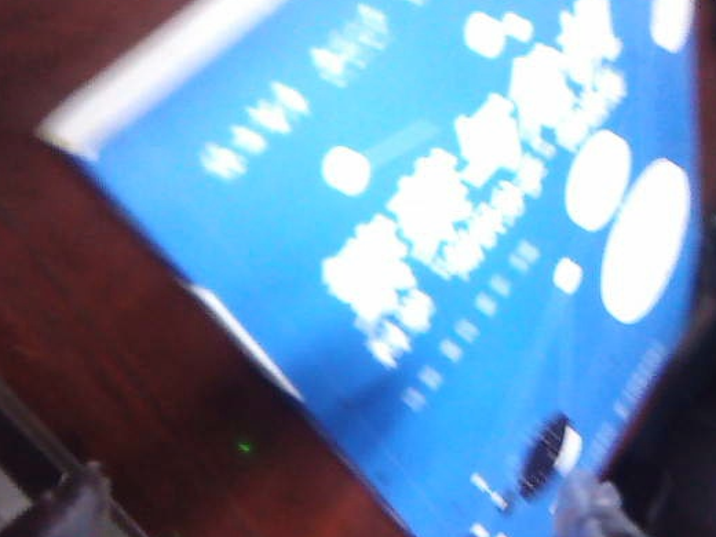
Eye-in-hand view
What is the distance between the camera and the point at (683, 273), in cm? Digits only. 24.7
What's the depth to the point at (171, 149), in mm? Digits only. 97
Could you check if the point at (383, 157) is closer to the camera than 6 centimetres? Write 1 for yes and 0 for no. 0
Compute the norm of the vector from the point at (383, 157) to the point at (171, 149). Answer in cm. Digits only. 4.3
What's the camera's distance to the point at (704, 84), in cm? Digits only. 24.1
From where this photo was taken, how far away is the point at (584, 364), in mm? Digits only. 208
